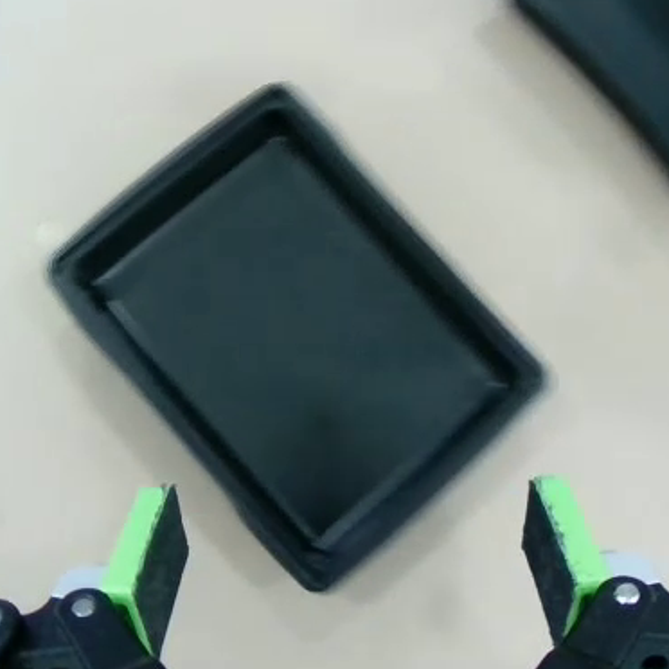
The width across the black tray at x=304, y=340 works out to 5.2 inches.
